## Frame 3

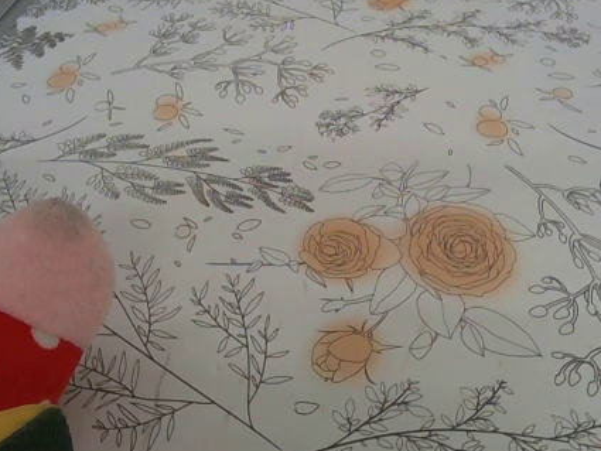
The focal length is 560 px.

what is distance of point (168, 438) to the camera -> 0.158 m
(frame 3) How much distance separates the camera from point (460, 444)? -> 0.153 m
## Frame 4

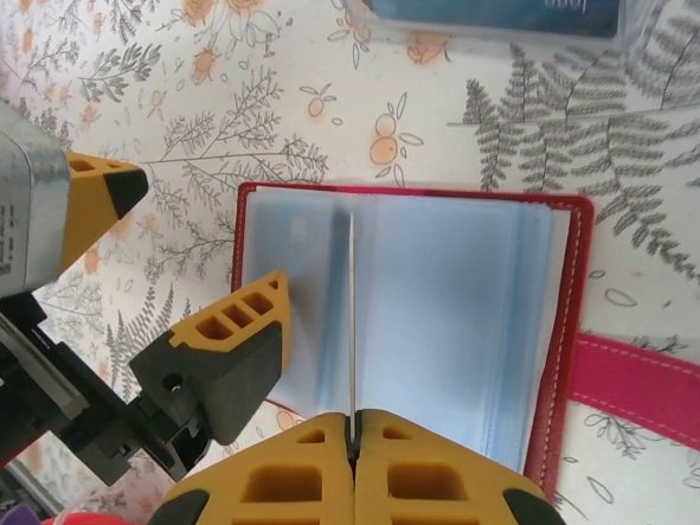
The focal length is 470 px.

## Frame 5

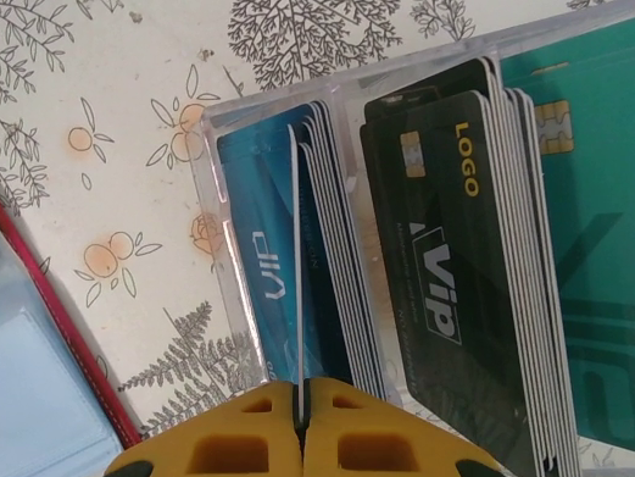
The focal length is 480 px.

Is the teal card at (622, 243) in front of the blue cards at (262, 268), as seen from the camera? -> yes
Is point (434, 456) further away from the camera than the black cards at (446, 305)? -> no
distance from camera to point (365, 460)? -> 0.074 m
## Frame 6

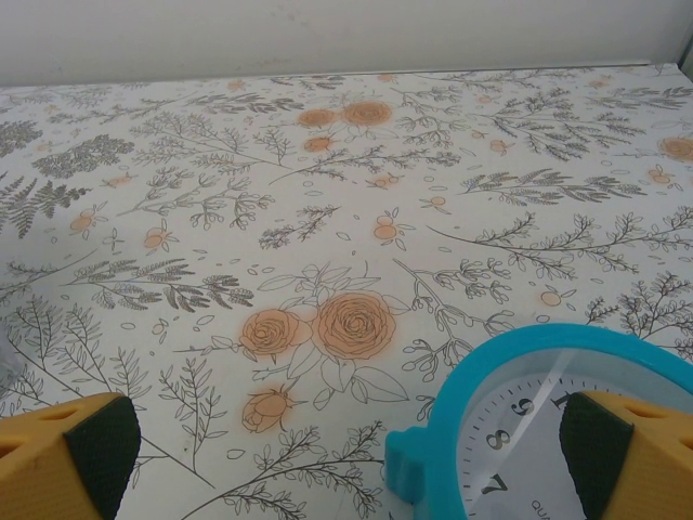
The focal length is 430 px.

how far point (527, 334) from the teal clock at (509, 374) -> 0.016 m
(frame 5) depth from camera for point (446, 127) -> 0.102 m
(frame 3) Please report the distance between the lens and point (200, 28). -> 0.284 m
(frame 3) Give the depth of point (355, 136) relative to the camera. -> 0.230 m
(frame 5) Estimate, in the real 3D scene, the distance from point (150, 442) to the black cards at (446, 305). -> 0.077 m
